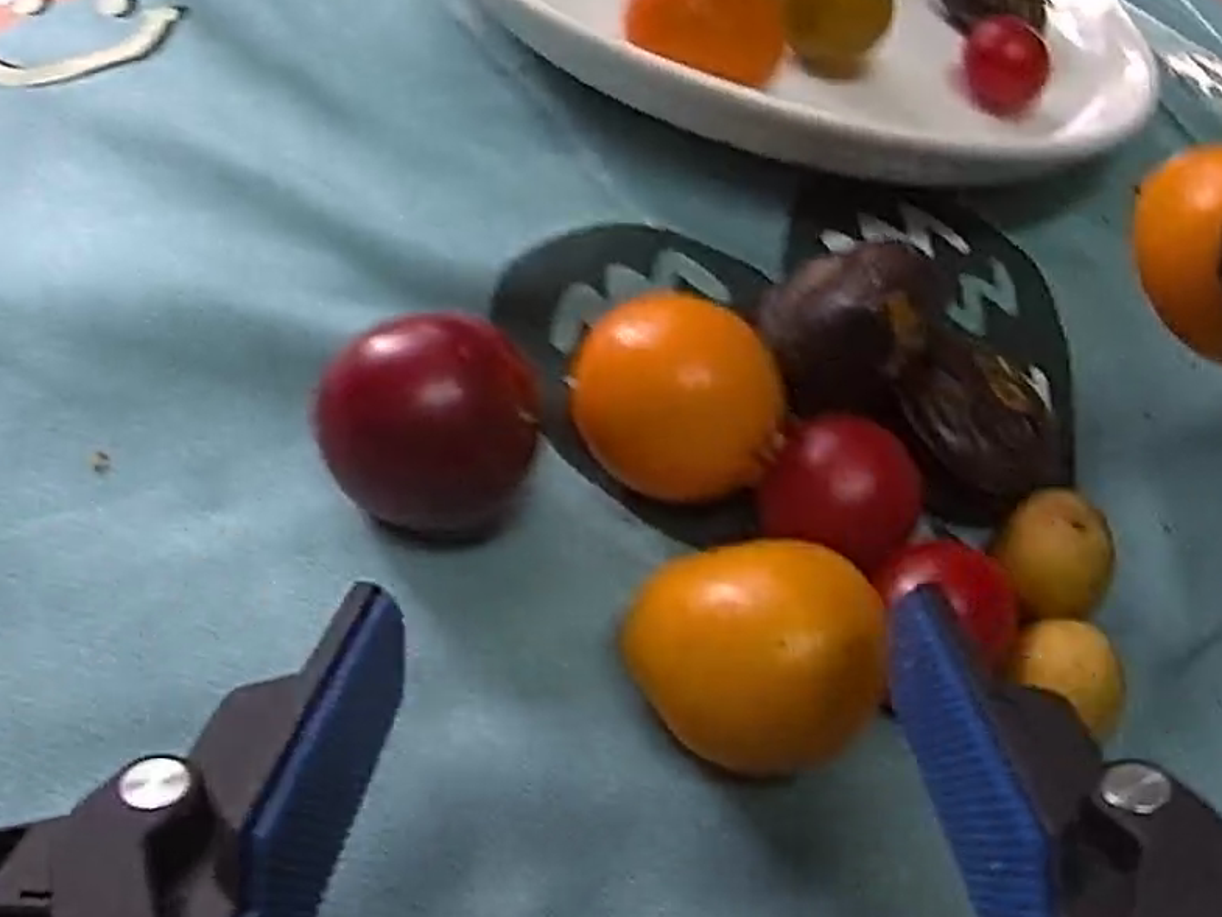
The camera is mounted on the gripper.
In this photo, which way should my eyes move to go from the dark red plum to the yellow-orange fruit located at 754,657, left or right?
Right.
If this image were projected onto a thin translucent screen, which side of the dark red plum would the yellow-orange fruit located at 754,657 seem to be on, right or left, to someone standing beside the projector?
Right.
Suppose a haze effect is added that grows stronger toward the bottom of the picture; which of the yellow-orange fruit located at 754,657 or the dark red plum looks hazier?
The yellow-orange fruit.
